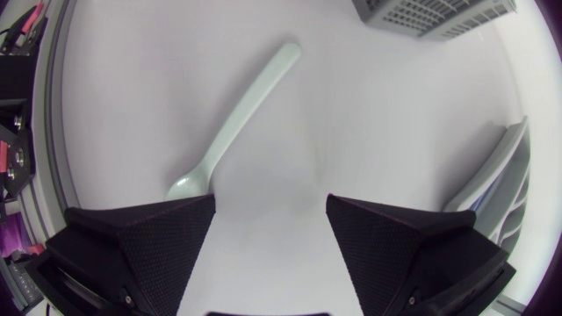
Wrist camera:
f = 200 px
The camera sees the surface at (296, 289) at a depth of 120 mm.
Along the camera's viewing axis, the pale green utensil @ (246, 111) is 117 mm out.
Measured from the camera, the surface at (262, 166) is 118 mm away.
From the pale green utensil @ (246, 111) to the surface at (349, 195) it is 86 mm.
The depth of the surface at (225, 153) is 116 mm.
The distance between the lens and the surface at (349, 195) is 124 mm.
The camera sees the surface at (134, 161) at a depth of 109 mm.
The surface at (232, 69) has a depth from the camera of 116 mm.
